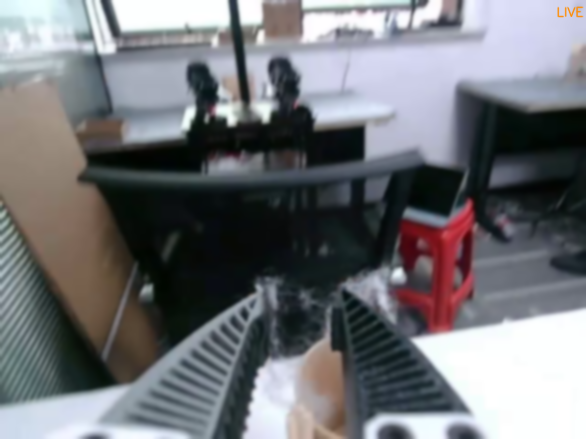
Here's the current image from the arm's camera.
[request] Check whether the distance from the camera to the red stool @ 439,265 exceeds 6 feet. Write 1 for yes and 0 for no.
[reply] 0
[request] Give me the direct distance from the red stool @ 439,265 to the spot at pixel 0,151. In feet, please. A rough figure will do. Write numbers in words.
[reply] four feet
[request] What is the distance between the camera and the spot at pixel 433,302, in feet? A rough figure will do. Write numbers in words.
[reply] five feet
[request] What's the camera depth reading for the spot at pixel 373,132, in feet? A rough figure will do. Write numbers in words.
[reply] eight feet
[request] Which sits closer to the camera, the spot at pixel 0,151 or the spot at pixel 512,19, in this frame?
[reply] the spot at pixel 0,151
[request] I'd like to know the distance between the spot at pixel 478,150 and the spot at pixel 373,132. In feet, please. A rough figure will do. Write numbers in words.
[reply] two feet
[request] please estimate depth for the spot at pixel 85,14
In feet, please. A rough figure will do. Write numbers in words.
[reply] six feet
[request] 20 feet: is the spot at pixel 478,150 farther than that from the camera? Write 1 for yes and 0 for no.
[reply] 0
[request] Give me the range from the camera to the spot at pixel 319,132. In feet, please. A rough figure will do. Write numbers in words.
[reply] six feet
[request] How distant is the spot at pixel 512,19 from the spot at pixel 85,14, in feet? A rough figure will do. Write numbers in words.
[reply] seven feet
